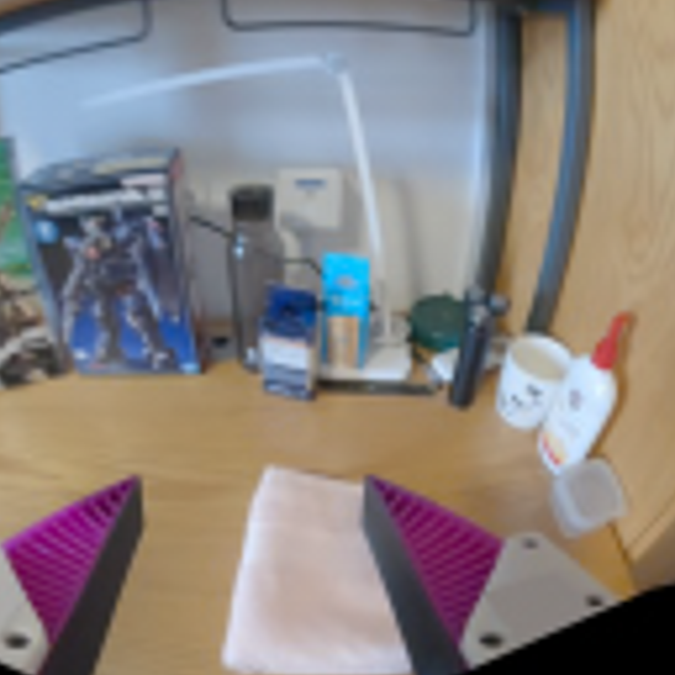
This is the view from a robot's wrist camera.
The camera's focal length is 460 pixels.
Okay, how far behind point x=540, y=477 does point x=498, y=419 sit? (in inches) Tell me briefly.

3.2 in behind.

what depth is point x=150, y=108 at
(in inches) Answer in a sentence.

Its depth is about 22.2 in.

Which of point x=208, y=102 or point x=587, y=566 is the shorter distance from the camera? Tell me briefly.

Going with point x=587, y=566.

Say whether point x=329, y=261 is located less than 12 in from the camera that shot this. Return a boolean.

False

